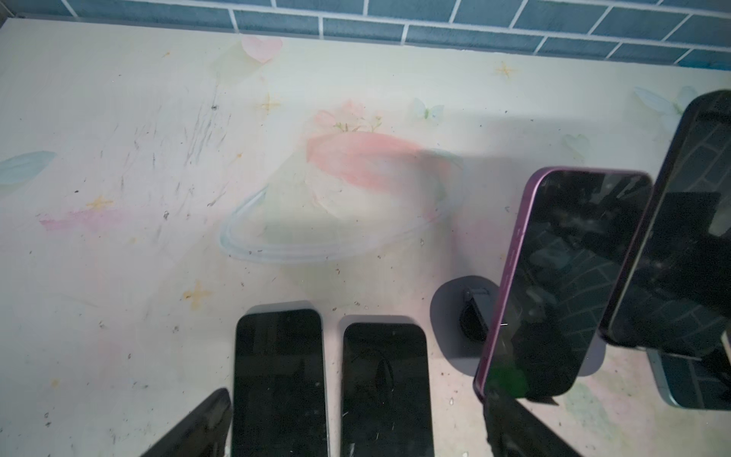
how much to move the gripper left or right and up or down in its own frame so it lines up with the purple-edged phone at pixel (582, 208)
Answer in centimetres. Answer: You'd move 12.4 centimetres to the right and 4.5 centimetres up.
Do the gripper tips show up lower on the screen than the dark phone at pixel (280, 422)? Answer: No.
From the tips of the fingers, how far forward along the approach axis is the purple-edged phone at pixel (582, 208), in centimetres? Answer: Around 7.0 centimetres to go.
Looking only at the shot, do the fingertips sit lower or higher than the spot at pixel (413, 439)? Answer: The fingertips are higher in the shot.
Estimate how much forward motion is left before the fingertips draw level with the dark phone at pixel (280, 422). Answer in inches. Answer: I'd say 2.4 inches.
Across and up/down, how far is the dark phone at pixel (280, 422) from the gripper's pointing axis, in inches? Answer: Aligning the claw with the dark phone at pixel (280, 422) in the gripper's frame takes 2.2 inches to the left and 4.5 inches down.
